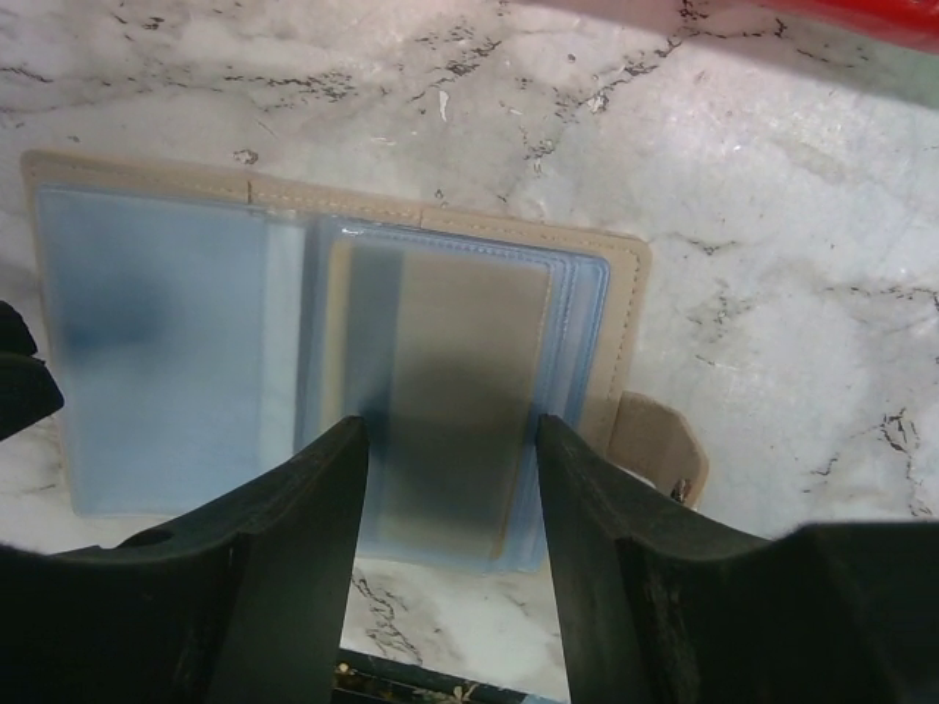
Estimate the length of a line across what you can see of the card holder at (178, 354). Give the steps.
Real span ≈ 16.9 cm
Opposite edges: (45, 325), (684, 419)
Span in the image = √((684 - 45)² + (419 - 325)²) = 646 px
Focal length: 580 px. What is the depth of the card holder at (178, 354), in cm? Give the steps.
Distance = focal length · real span / span in the image = 580 · 16.9 / 646 = 15.2 cm
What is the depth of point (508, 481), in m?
0.162
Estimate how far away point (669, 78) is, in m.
0.131
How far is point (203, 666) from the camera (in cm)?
6.2
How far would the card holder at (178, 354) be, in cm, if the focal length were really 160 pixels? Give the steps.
Distance = focal length · real span / span in the image = 160 · 16.9 / 646 = 4.2 cm
